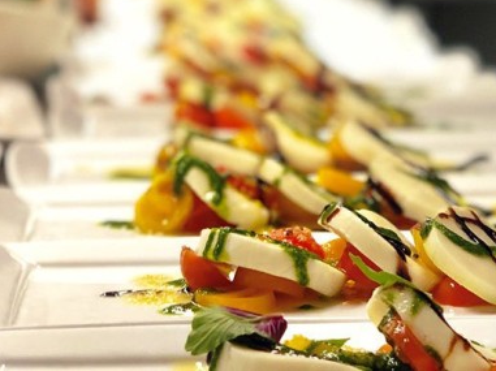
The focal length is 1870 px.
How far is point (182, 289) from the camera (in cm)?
77.5
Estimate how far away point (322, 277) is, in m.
0.756
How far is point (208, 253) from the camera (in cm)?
75.0
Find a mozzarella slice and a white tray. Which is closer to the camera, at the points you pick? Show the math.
Mozzarella slice: pixel (270, 259), depth: about 74.9 cm
White tray: pixel (436, 143), depth: about 110.7 cm
Comparison: 74.9 < 110.7
Answer: mozzarella slice
